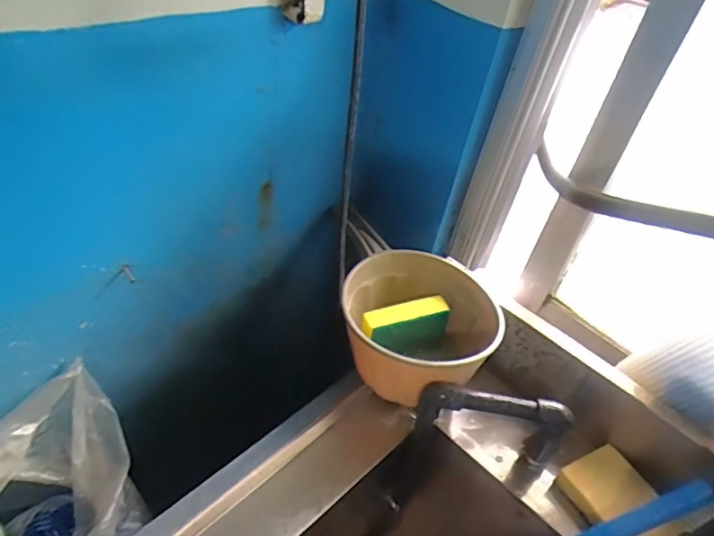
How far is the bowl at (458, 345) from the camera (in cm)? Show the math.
Edges: (346, 328), (505, 328)
Physical size ≈ 18.6 cm
Size in pixels = 505 - 346 = 159 px
Focal length ≈ 530 px
Depth = focal length * physical size / size in pixels = 530 * 18.6 / 159 = 62.0 cm
